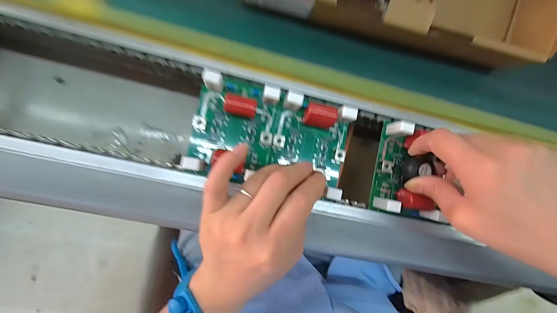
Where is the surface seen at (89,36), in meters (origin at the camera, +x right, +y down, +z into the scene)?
(-0.162, -0.103, 0.205)

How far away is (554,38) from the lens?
21.5 centimetres

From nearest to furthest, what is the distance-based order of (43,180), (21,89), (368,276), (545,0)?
(43,180) → (545,0) → (21,89) → (368,276)

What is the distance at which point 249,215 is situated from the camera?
0.162 metres

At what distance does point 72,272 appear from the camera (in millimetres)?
402

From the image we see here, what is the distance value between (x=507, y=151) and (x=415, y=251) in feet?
0.407

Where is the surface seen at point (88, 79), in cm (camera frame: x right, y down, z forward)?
(-24.6, -10.0, 30.9)

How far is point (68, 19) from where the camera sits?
0.197m

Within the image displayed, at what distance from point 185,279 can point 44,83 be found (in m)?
0.299

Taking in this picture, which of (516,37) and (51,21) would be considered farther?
(516,37)

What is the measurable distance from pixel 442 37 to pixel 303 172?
0.167 meters

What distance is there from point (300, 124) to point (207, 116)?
0.088m

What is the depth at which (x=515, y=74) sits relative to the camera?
0.865 ft

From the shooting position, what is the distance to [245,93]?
0.743 feet

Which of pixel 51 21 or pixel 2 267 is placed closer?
pixel 51 21

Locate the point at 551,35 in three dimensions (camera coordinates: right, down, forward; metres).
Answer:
(0.249, -0.111, 0.218)

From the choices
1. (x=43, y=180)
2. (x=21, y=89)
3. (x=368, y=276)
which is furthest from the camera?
(x=368, y=276)

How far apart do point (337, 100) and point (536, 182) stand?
6.01 inches

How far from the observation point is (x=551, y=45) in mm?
216

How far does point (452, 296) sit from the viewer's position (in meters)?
0.566

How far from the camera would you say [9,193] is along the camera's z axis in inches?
7.22

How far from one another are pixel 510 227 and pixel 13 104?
50.8 cm

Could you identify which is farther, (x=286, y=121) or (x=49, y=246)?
(x=49, y=246)
